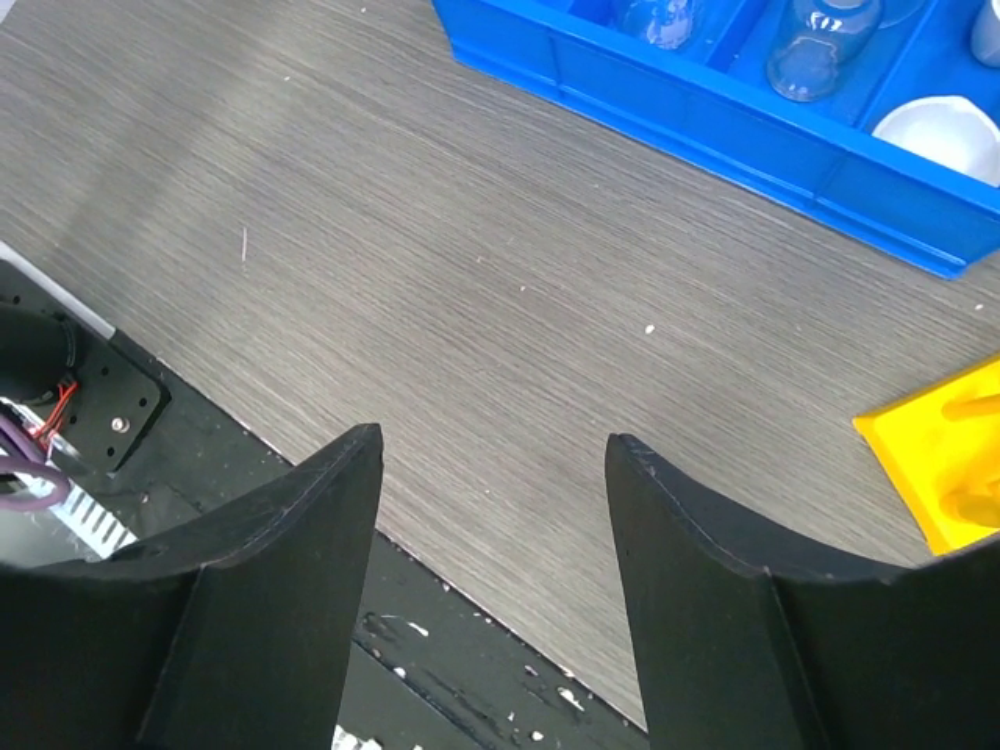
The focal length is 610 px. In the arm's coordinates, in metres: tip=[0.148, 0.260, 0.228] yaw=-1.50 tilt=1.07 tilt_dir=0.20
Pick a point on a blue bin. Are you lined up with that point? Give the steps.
Blue bin: pixel (699, 102)
Spot straight below the gripper: (582, 473)
Gap right in the image ≈ 0.068 m
Gap up in the image ≈ 0.183 m
Image right, in the arm's axes = (cos(yaw), sin(yaw)) = (cos(-1.50), sin(-1.50)) = (0.071, -0.997)
Image up, in the arm's axes = (-sin(yaw), cos(yaw)) = (0.997, 0.071)
Move = gap right · image right + gap up · image up = 0.068 · (0.071, -0.997) + 0.183 · (0.997, 0.071) = (0.187, -0.055) m
New position = tip + move = (0.148, 0.260) + (0.187, -0.055) = (0.335, 0.205) m
Length of the move = √(0.187² + (-0.055)²) = 0.195 m
Lined up (within 0.02 m)? 0.195 ≥ 0.02, so no
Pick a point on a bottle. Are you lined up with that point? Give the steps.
Bottle: pixel (658, 30)
Spot straight below the gripper: (582, 473)
Gap right in the image ≈ 0.052 m
Gap up in the image ≈ 0.251 m
Image right, in the arm's axes = (cos(yaw), sin(yaw)) = (cos(-1.50), sin(-1.50)) = (0.071, -0.997)
Image up, in the arm's axes = (-sin(yaw), cos(yaw)) = (0.997, 0.071)
Move = gap right · image right + gap up · image up = 0.052 · (0.071, -0.997) + 0.251 · (0.997, 0.071) = (0.254, -0.034) m
New position = tip + move = (0.148, 0.260) + (0.254, -0.034) = (0.402, 0.226) m
Length of the move = √(0.254² + (-0.034)²) = 0.256 m
Lined up (within 0.02 m)? 0.256 ≥ 0.02, so no
